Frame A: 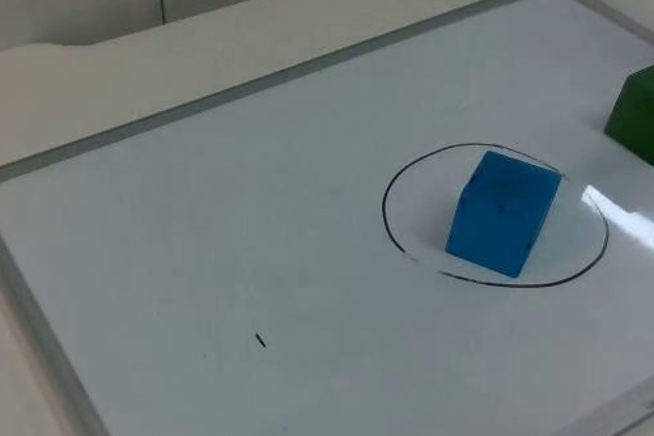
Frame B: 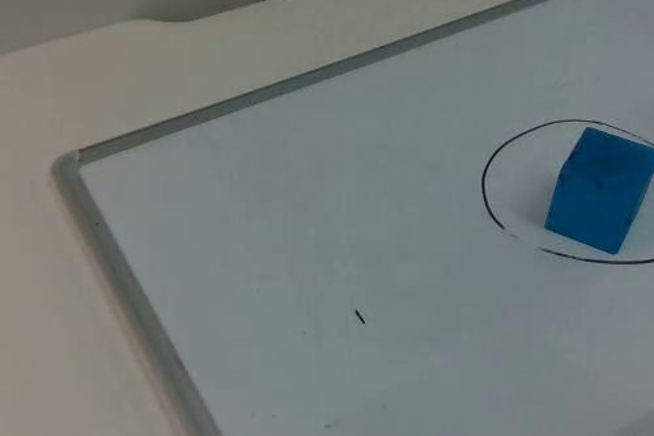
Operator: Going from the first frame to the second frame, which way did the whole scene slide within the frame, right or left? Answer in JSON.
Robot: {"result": "right"}
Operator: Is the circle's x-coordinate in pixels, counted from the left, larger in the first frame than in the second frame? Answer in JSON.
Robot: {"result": "no"}
